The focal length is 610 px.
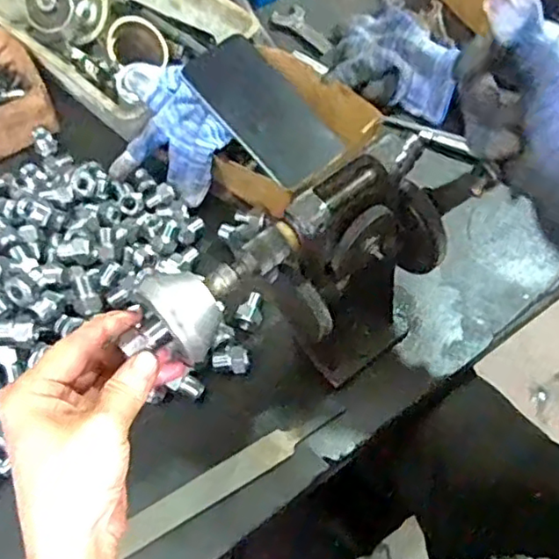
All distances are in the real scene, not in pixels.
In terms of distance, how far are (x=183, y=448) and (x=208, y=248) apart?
195mm

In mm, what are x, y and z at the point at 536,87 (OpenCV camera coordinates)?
(145, -104, 375)

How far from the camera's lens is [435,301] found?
53.4 centimetres

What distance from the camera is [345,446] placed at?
18.14 inches

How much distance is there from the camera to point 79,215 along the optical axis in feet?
1.864

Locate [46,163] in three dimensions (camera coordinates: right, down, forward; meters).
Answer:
(-0.230, -0.108, 0.628)

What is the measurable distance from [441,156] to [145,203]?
29.2 cm

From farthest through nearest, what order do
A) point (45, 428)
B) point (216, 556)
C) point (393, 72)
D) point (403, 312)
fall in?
point (393, 72), point (403, 312), point (216, 556), point (45, 428)

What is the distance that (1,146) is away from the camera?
642 millimetres

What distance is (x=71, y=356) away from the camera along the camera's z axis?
0.312 metres

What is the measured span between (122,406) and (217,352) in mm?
191

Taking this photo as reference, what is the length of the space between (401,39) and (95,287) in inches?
15.84

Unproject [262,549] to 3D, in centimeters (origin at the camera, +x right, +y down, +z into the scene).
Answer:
(-1.7, 26.6, 56.1)

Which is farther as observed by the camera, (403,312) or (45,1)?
(45,1)

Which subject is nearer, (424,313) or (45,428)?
(45,428)

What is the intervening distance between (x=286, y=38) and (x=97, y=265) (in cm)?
36.7

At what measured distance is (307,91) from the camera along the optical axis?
2.043ft

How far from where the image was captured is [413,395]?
49.0 cm

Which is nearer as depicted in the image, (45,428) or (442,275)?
(45,428)

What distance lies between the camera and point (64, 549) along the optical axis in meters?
0.260

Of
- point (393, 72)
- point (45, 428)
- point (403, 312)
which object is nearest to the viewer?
point (45, 428)

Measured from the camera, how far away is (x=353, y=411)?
0.476m

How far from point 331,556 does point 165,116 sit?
0.442 m
